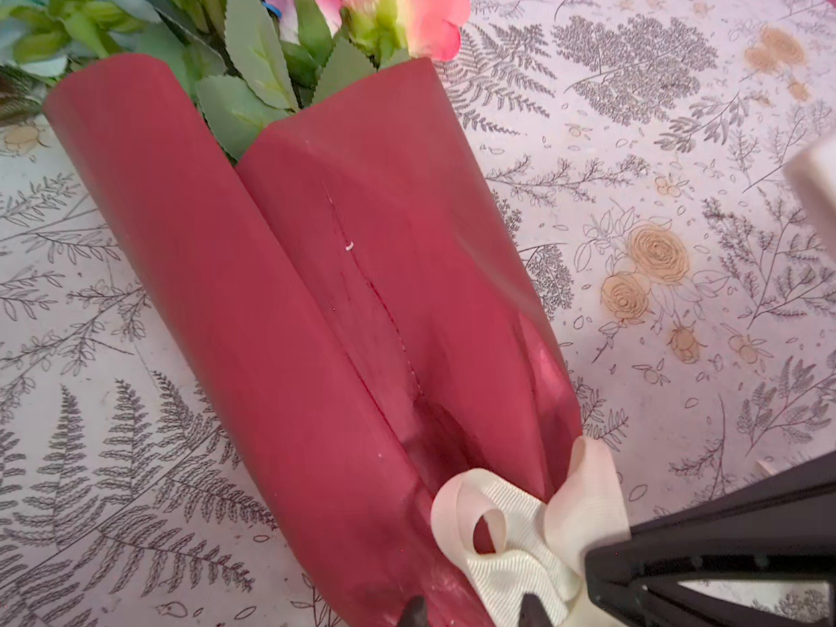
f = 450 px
[request] Suppose each object is pasted where the other one was. Is the cream ribbon at (542, 537) now to the right or left of the bouquet at (350, 309)?
[reply] left
[request] Is the cream ribbon at (542, 537) the wrong answer to 'which is more to the left in this image, the cream ribbon at (542, 537) or the bouquet at (350, 309)?'
[reply] yes
